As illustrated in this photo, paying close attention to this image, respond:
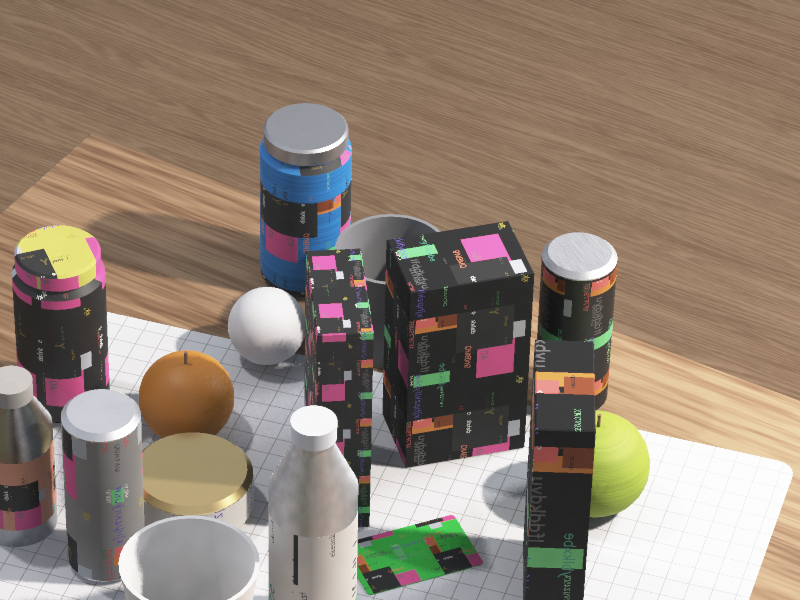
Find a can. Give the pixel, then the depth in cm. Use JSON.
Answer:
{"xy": [101, 480], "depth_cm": 236.9}

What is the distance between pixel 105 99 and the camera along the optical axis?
155.87 inches

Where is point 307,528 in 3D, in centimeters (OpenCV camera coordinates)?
(-6.0, 14.7, 230.6)

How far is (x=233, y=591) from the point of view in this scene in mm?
2369

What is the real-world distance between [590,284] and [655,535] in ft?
0.59

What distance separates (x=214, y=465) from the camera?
97.46 inches

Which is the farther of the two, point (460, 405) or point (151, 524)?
point (460, 405)

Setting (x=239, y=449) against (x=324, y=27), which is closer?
(x=239, y=449)

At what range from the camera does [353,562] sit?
2.35 metres

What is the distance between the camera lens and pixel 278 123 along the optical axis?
261.6 centimetres

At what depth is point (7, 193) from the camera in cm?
382.2

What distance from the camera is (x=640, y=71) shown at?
402.3cm

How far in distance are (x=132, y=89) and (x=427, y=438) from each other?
1528 mm

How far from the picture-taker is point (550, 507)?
7.637 ft

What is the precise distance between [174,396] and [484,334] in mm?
223

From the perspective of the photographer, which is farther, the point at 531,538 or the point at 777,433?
the point at 777,433

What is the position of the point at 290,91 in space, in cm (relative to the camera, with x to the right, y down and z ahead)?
(-12.2, -23.2, 397.8)

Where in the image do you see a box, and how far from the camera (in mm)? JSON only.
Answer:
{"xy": [559, 470], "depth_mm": 2307}

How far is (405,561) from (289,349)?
21.5 cm
